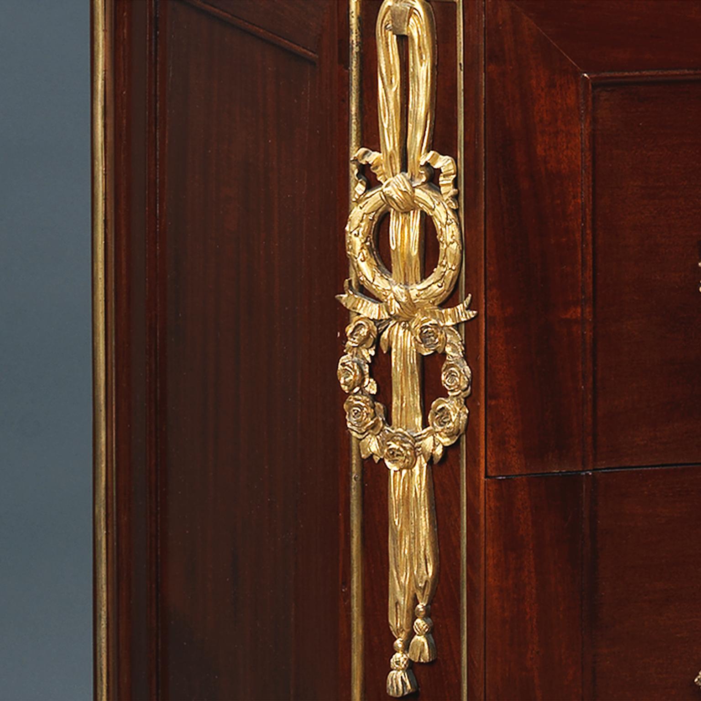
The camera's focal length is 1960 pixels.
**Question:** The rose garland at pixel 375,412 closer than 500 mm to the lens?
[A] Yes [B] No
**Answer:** B

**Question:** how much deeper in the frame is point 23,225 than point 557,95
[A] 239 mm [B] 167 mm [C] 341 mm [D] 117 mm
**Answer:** A

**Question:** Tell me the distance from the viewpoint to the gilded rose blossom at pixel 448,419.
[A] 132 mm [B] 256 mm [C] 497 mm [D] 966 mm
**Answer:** D

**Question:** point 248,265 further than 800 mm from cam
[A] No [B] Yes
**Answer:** B

